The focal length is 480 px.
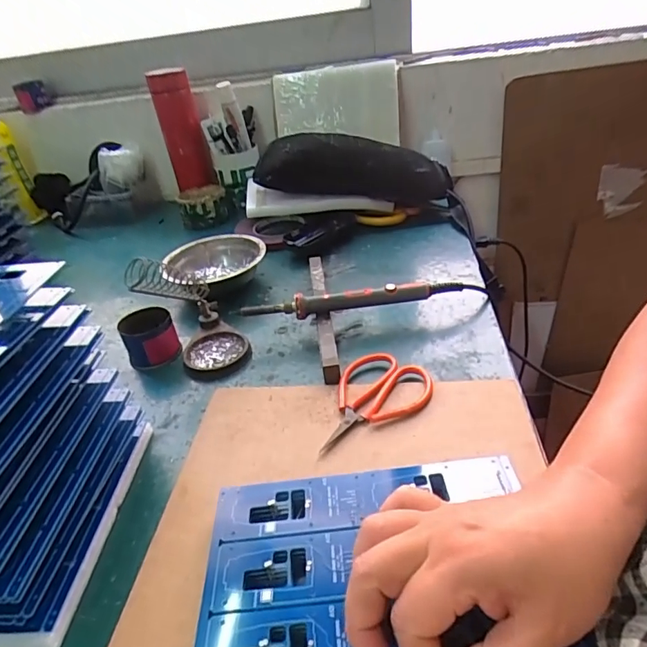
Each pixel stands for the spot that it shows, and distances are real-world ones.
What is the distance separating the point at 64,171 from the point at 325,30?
0.563 m

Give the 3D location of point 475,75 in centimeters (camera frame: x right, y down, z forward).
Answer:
(20.8, -33.9, 65.6)

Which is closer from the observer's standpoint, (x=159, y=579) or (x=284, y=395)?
(x=159, y=579)

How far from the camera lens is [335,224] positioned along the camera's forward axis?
666 millimetres

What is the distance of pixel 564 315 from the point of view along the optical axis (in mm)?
882

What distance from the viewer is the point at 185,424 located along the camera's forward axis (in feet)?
1.338

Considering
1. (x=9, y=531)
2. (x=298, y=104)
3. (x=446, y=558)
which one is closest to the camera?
(x=446, y=558)

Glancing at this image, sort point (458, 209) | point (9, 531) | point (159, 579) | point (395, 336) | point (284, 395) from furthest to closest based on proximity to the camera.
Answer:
point (458, 209) → point (395, 336) → point (284, 395) → point (159, 579) → point (9, 531)

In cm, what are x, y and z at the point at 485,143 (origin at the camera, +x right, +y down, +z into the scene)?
(24.2, -26.8, 71.5)

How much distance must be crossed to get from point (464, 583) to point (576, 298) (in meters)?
0.790

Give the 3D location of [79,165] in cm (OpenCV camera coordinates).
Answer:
(-45.6, -29.4, 89.4)

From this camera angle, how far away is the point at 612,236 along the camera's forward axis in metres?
0.790

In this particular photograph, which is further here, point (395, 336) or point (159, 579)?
point (395, 336)

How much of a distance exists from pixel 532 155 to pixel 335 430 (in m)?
0.568

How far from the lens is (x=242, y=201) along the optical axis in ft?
2.519

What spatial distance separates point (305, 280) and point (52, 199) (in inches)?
21.20

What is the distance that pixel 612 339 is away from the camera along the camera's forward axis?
0.884 metres

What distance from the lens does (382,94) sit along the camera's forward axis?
69.1 centimetres

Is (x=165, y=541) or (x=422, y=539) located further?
(x=165, y=541)

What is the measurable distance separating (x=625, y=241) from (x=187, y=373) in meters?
0.733

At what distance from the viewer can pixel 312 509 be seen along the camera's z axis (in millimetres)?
303

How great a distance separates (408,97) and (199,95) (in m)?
0.320

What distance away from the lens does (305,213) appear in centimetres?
66.7
